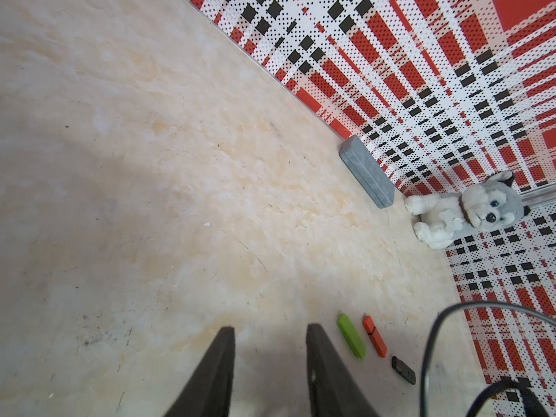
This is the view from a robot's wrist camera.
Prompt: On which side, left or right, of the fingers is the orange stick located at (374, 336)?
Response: Right

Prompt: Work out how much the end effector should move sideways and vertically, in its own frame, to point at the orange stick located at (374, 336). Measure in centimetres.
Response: Right by 15.8 cm, down by 24.3 cm

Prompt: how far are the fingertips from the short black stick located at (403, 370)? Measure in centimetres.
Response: 39.8 cm

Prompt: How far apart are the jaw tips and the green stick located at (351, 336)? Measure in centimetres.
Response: 28.3 cm

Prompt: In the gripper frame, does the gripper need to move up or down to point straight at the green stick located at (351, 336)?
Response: Down

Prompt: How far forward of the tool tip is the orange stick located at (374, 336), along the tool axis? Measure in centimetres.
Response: 17.2 cm

